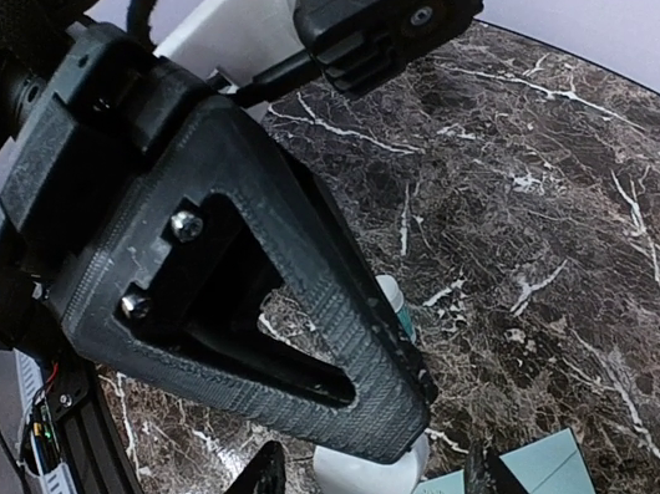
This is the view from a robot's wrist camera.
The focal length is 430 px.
Suppose a cable pulls the white cylinder near x=364, y=488 and the envelope toward the lens at the same speed. Does the white cylinder near x=364, y=488 arrive first? -> yes
Which way should a virtual pan shift the view, right or left, so that the envelope drifts toward the centre? -> right
Suppose a toss meant for the white cylinder near x=364, y=488 hit the envelope instead. Did it go wide to the right or left of the target, as seen by the camera? -> right
If someone said the white cylinder near x=364, y=488 is farther from the camera than the envelope, would they be right or wrong? -> wrong
